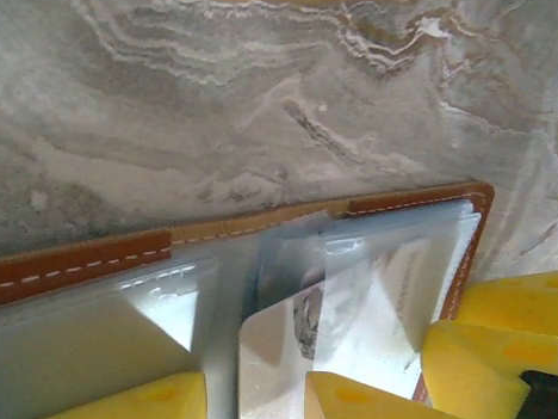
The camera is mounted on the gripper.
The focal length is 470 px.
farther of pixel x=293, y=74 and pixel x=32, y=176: pixel x=293, y=74
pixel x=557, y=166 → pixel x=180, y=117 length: 0.14 m
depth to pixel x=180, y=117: 0.07 m
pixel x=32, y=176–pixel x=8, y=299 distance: 0.02 m
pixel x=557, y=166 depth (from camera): 0.17 m
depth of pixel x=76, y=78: 0.06 m
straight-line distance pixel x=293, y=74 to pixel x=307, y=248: 0.03 m
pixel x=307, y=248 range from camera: 0.10 m
